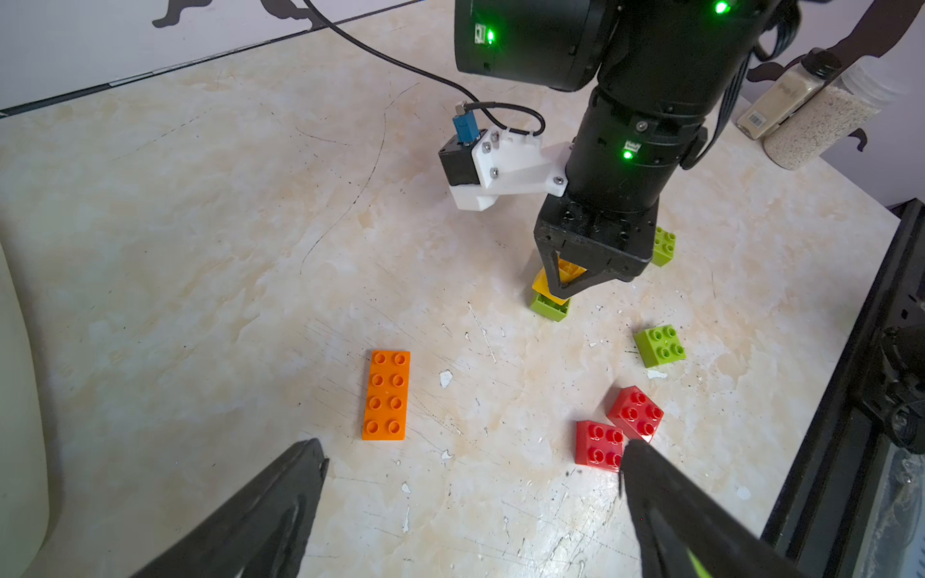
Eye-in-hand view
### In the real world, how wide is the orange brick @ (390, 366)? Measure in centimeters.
3.1 centimeters

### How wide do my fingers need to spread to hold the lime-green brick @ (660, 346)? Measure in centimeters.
3.7 centimeters

